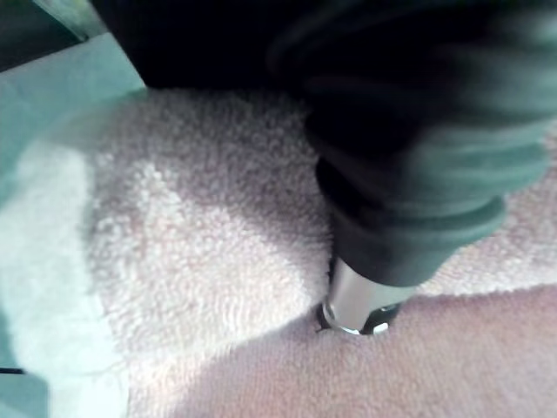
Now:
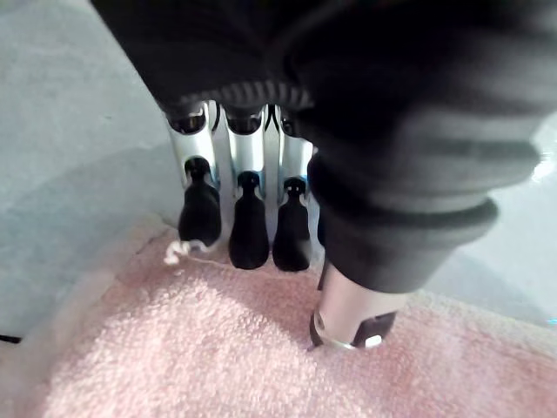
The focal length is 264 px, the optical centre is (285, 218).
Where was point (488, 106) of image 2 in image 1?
on the gripper
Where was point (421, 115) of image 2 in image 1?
on the gripper
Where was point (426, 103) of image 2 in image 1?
on the gripper
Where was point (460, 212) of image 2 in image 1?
on the gripper
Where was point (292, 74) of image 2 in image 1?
on the gripper
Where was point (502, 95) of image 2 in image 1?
on the gripper
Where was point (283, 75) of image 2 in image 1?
on the gripper
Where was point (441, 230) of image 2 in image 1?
on the gripper
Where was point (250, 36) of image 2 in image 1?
on the gripper
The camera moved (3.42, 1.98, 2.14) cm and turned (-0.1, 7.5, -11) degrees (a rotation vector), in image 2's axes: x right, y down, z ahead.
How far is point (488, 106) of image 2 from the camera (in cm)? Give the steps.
Same point in image 1: it moves with the camera, so can't triangulate
Estimated depth ≈ 4.5 cm
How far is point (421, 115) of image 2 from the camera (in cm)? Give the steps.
Same point in image 1: it moves with the camera, so can't triangulate
Estimated depth ≈ 4.8 cm
